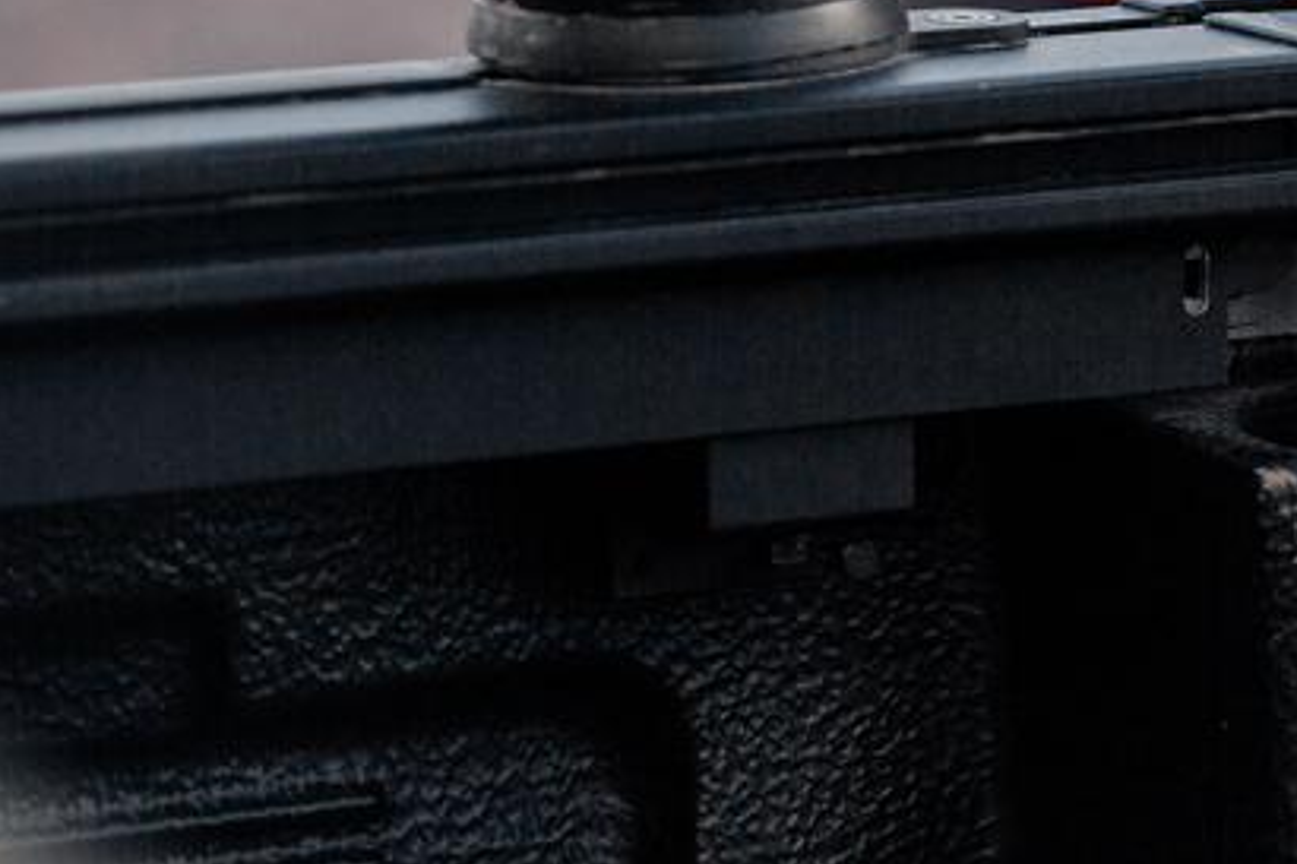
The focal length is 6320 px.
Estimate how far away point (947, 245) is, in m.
1.349
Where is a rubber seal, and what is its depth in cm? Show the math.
Location: (691, 42)
Opposite edges: (466, 49), (903, 33)
Size in the image = sqrt((903 - 466)^2 + (49 - 33)^2) = 437 px
Actual size ≈ 9.4 cm
Distance = focal length * actual size / size in the image = 6320 * 9.4 / 437 = 135.9 cm
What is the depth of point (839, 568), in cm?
139.8
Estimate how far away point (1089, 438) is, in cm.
141.1
